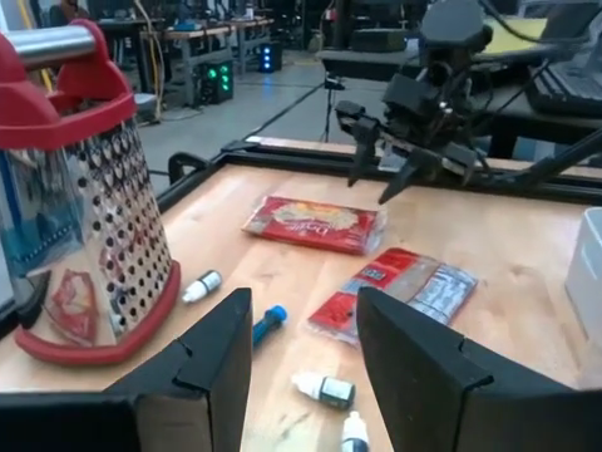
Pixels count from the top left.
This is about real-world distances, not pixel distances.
- direct distance the point at 154,57–the point at 4,112: 494.4 cm
- the point at 207,104 z distance from camera: 501.2 cm
- depth order the point at 405,131 vs the point at 148,73 - farther: the point at 148,73
